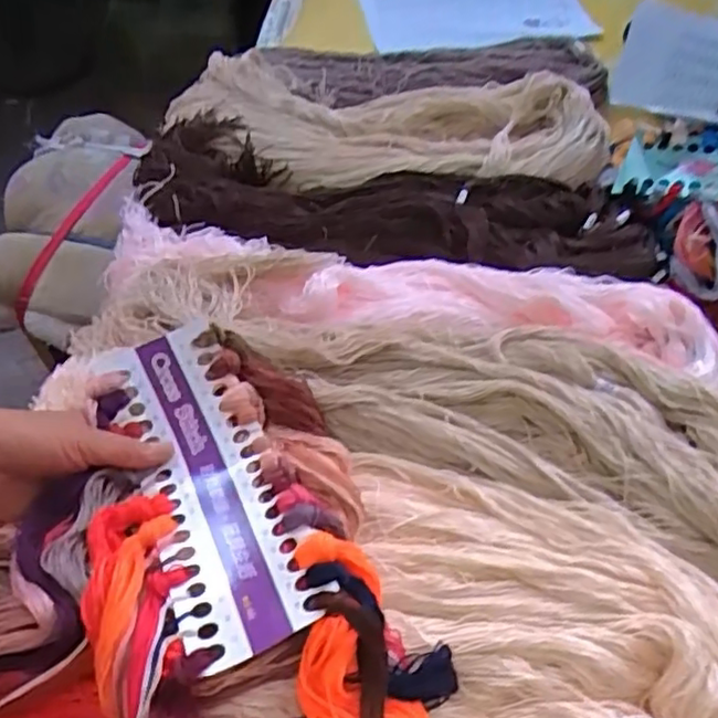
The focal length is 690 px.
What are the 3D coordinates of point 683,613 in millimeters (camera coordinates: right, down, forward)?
(185, 145, 395)

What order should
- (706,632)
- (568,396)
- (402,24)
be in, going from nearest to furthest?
(706,632) < (568,396) < (402,24)

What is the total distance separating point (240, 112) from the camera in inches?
27.62

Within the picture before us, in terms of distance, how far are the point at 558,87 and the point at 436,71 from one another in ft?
0.505

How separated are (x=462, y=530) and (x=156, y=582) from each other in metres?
0.184

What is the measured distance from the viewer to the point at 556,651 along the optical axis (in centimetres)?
39.1

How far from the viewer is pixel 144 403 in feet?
1.551

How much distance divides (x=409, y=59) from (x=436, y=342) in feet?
1.400

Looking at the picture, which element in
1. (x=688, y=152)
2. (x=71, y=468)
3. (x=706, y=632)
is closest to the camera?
(x=706, y=632)

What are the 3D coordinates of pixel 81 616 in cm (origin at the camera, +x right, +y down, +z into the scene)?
(-14.6, 13.5, 36.3)

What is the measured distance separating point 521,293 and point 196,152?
0.346 meters

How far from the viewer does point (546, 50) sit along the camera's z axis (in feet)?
2.749

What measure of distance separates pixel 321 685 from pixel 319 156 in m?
0.491

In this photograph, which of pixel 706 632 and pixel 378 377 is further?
pixel 378 377

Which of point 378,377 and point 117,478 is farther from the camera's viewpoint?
point 378,377

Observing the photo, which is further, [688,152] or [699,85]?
[699,85]

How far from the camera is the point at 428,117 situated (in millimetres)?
729

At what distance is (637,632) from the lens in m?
0.396

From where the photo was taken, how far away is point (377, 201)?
64.8 cm

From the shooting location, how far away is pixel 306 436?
46.0 cm

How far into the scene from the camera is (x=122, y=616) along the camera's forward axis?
1.178ft

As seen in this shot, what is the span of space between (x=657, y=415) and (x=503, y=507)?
0.137m

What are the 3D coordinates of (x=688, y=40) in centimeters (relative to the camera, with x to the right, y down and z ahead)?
(34.1, -32.9, 71.5)
